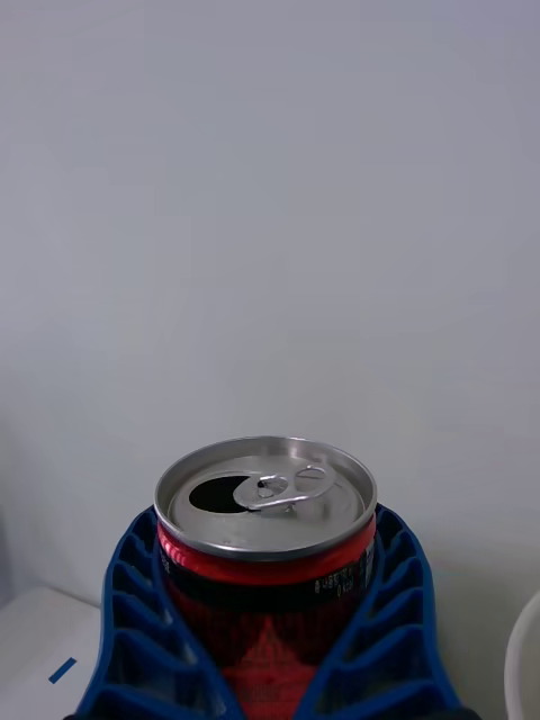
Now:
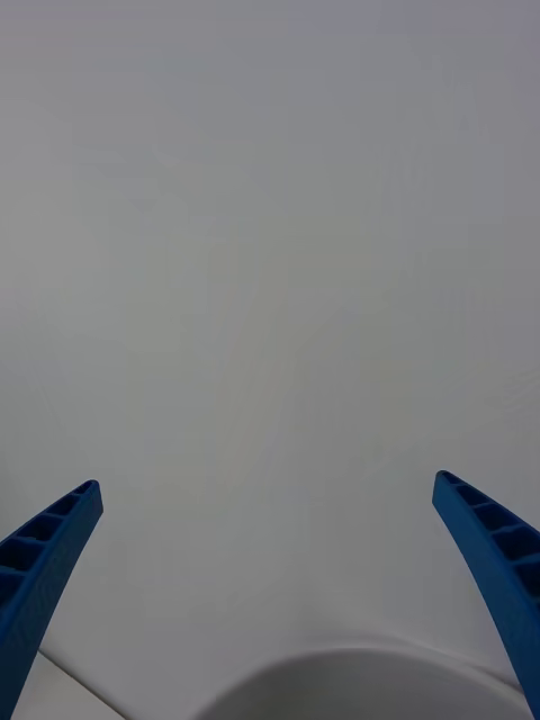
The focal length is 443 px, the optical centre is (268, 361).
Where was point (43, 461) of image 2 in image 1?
[72, 442]
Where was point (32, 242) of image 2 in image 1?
[58, 290]
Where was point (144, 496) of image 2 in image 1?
[148, 453]
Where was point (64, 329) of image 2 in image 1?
[85, 346]
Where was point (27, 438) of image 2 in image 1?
[59, 427]
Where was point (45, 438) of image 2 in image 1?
[74, 424]
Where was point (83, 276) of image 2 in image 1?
[97, 311]
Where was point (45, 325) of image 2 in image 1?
[71, 345]
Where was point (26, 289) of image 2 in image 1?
[55, 322]
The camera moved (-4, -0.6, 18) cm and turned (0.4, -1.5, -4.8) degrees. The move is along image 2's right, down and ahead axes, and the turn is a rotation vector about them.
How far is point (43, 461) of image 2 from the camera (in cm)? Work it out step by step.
Match in image 1: (72, 442)
Lens distortion: small
Without the rotation = (72, 442) rotated by (-0.4, 1.5, 4.8) degrees = (79, 428)
Parallax in x = 79 − 43 = 36 px
Pixels from centre = 79 − 268 = -189 px
Depth = (focal length × move right − pixels from centre × move ahead) ÷ parallax = (443 × (-4) − (-189) × 18) ÷ 36 = (-1772 − (-3402)) ÷ 36 = 1630 ÷ 36 = 45.3 cm
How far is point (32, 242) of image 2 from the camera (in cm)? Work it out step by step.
Match in image 1: (58, 290)
Lens distortion: small
Without the rotation = (58, 290) rotated by (-0.4, 1.5, 4.8) degrees = (79, 277)
Parallax in x = 79 − 32 = 47 px
Pixels from centre = 79 − 268 = -189 px
Depth = (focal length × move right − pixels from centre × move ahead) ÷ parallax = (443 × (-4) − (-189) × 18) ÷ 47 = (-1772 − (-3402)) ÷ 47 = 1630 ÷ 47 = 34.7 cm
